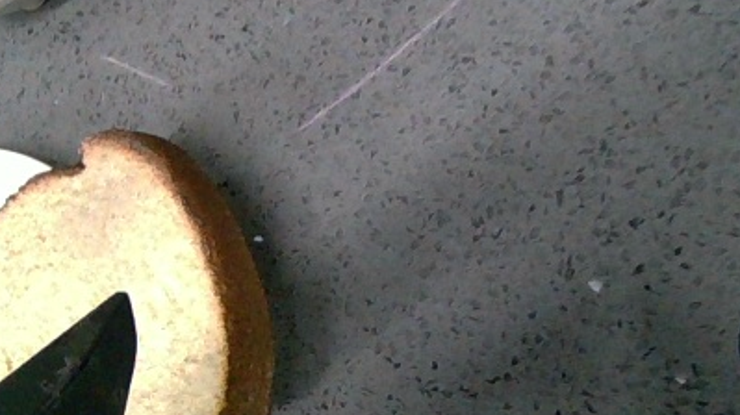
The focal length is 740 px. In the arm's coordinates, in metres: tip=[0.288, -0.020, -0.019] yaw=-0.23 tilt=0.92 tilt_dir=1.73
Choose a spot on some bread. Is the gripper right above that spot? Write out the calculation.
Bread: at (132, 221)
Where the gripper would land: (554, 341)
Error right in the image ≈ -0.097 m
Error up in the image ≈ 0.029 m
Image right, in the arm's axes = (cos(yaw), sin(yaw)) = (cos(-0.23), sin(-0.23)) = (0.974, -0.228)
Image up, in the arm's axes = (-sin(yaw), cos(yaw)) = (0.228, 0.974)
Move = error right × image right + error up × image up = -0.097 × (0.974, -0.228) + 0.029 × (0.228, 0.974) = (-0.088, 0.050) m
New position = tip + move = (0.288, -0.020) + (-0.088, 0.050) = (0.200, 0.030) m
Distance to move = √((-0.088)² + 0.050²) = 0.101 m
Lined up (within 0.02 m)? 0.101 ≥ 0.02, so no
